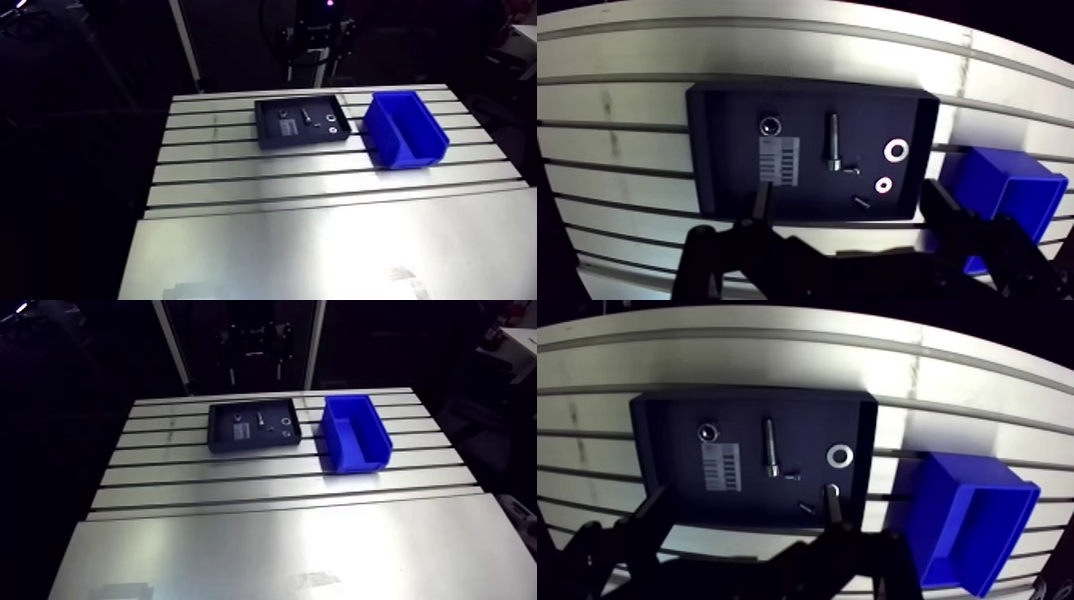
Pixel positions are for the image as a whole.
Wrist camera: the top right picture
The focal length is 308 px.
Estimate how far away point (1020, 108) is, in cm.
26.8
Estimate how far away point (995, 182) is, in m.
0.234
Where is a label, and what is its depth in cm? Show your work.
Position in the image: (779, 160)
Edges: (759, 161), (798, 161)
Span in pixels = 798 − 759 = 39 px
Physical span ≈ 3.6 cm
Distance from the camera = focal length × physical span / span in pixels = 308 × 3.6 / 39 = 28.4 cm
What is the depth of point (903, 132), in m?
0.272
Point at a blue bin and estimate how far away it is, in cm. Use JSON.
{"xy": [1008, 195], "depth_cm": 30.5}
